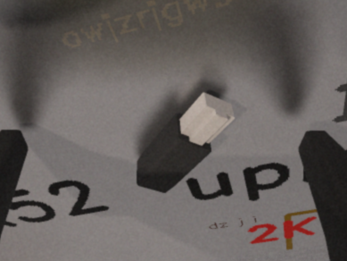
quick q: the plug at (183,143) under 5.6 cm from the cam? Nope.
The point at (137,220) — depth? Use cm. Approx. 18.3 cm.
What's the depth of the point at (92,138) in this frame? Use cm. Approx. 13.1 cm.
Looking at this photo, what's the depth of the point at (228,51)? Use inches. Approx. 4.1 in.
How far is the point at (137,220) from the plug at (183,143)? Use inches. Approx. 3.3 in.
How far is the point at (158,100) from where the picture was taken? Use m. Approx. 0.118 m.
